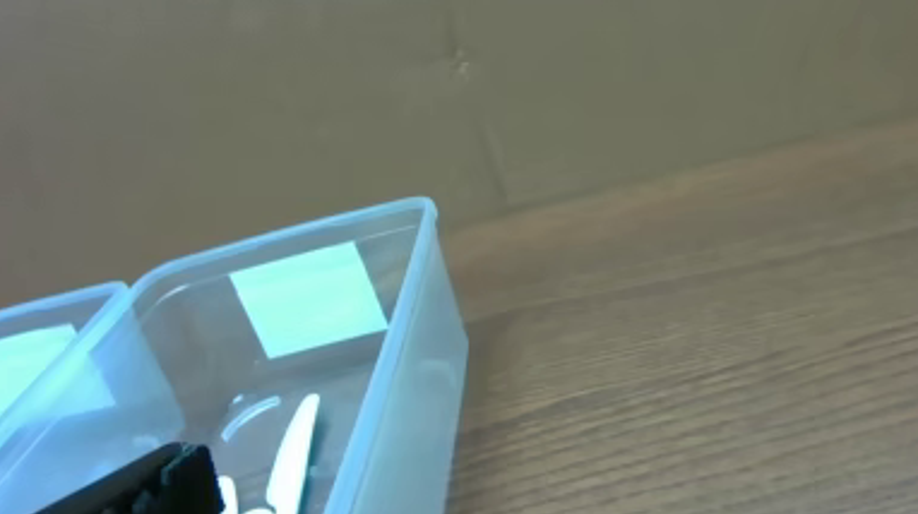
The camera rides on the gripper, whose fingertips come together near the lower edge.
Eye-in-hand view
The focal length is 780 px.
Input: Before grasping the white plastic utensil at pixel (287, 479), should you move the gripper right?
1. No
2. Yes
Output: 1
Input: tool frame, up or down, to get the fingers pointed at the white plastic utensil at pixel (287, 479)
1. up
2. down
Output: 2
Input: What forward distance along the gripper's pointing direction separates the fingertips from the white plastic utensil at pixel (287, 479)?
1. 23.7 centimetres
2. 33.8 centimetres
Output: 1
